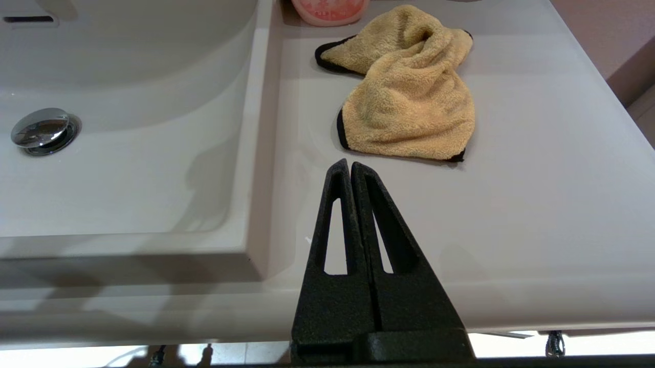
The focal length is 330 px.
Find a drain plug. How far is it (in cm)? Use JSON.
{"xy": [44, 132], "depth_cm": 40.5}
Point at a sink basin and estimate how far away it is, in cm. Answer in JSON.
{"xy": [149, 65], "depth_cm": 42.7}
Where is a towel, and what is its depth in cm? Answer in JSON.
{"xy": [406, 118], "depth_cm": 30.1}
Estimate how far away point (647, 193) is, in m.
0.286
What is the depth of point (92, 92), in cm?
44.3
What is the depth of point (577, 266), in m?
0.258
